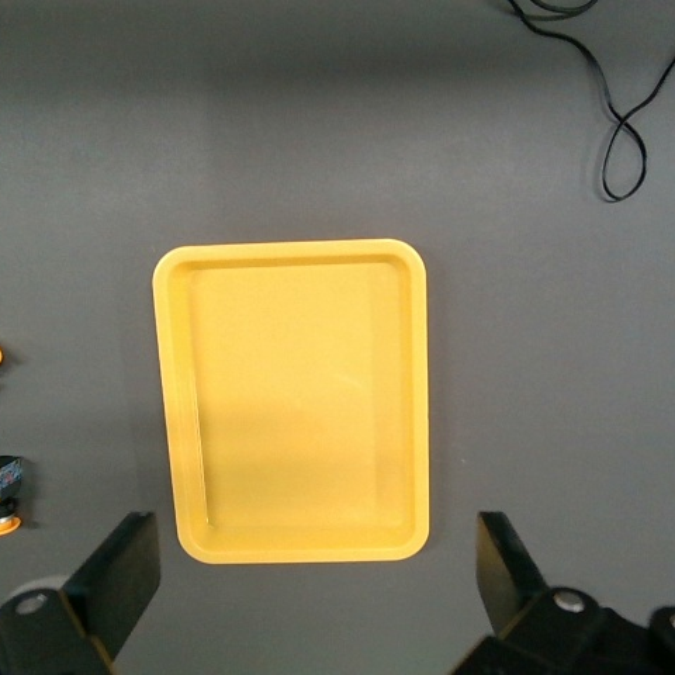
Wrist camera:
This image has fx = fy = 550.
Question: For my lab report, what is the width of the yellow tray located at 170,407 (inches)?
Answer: About 10.4 in.

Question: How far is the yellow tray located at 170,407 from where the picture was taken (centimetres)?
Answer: It's about 54.8 cm away.

